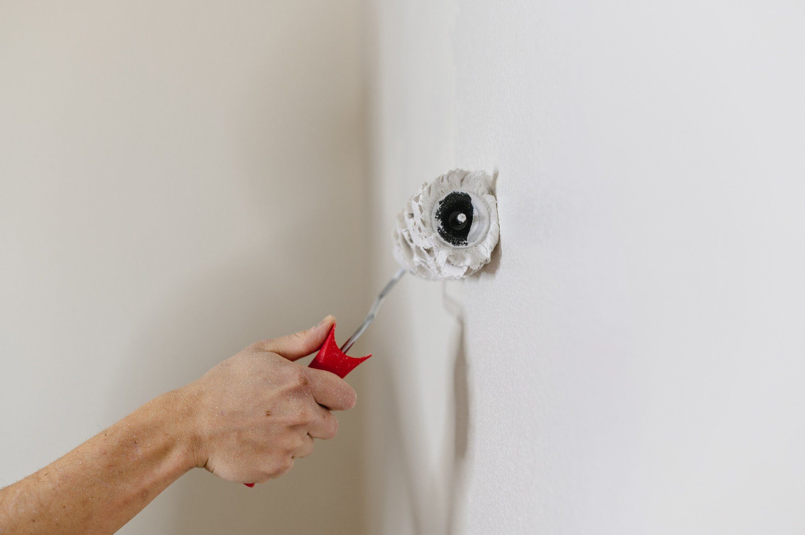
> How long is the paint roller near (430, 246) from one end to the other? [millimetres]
235
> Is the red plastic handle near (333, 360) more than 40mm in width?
No
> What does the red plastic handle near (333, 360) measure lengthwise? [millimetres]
125
